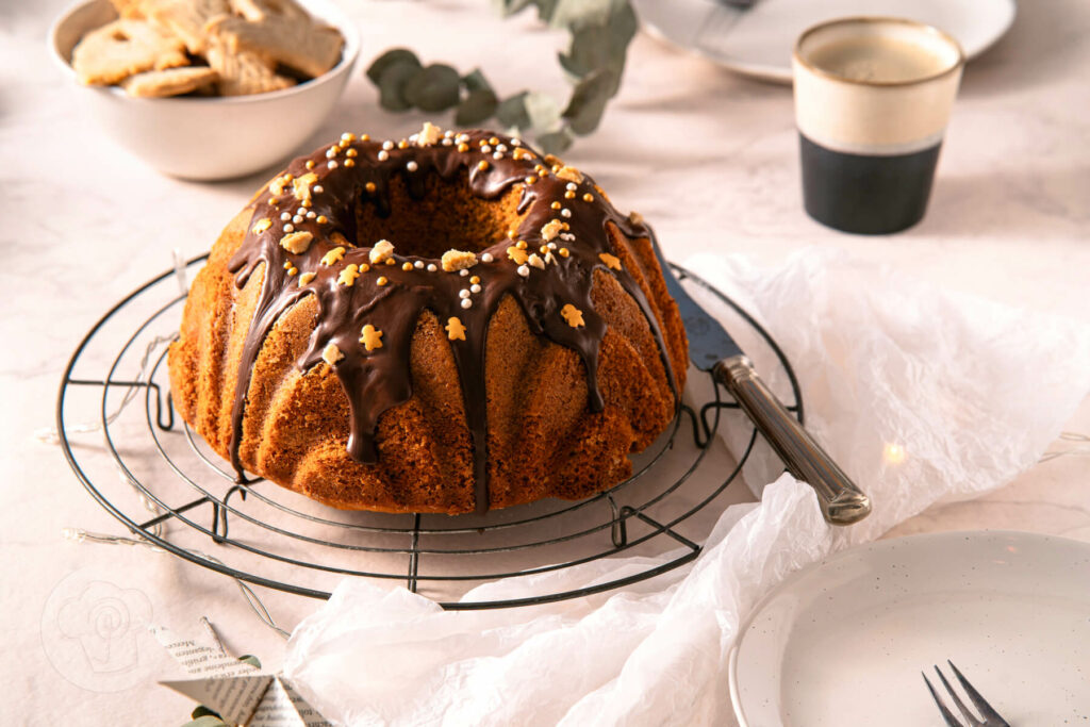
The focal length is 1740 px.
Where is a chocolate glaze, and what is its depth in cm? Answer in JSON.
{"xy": [425, 284], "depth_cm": 67.9}
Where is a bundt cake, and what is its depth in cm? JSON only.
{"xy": [430, 329], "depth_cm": 67.7}
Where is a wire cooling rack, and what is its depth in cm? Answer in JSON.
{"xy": [367, 545], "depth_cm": 71.7}
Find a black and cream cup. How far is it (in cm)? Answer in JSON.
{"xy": [872, 118], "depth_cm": 87.7}
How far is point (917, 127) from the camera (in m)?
0.88
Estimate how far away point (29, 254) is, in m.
0.94
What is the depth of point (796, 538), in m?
0.68
